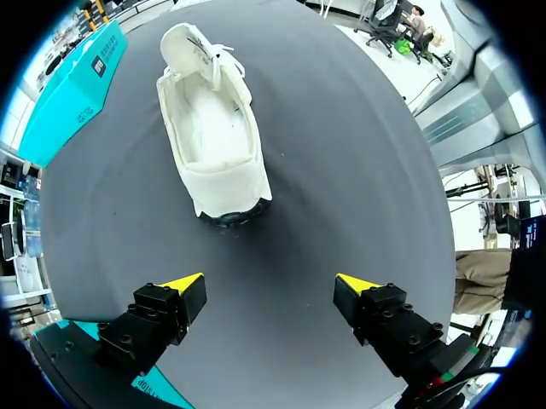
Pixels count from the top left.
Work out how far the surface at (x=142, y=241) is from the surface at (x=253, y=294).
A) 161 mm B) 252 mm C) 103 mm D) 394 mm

A

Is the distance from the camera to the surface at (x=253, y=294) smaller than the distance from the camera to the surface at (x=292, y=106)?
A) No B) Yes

B

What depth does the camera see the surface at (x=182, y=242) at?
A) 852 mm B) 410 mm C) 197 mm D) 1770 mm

C

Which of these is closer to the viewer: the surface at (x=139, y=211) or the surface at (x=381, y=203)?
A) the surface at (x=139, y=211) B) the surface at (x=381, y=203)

A

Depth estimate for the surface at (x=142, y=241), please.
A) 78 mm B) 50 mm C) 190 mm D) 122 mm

C

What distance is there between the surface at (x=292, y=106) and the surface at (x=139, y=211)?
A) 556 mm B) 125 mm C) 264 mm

C

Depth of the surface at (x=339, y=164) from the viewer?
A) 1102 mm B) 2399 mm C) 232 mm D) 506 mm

C

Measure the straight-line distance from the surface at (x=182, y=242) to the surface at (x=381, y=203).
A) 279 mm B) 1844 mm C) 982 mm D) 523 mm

A

